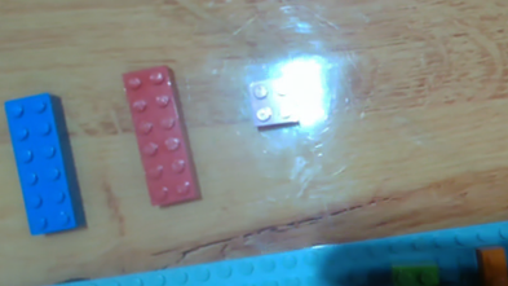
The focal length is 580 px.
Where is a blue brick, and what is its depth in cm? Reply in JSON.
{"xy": [39, 137], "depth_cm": 20.6}
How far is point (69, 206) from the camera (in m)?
0.207
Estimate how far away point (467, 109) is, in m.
0.219
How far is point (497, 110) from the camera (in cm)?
21.9
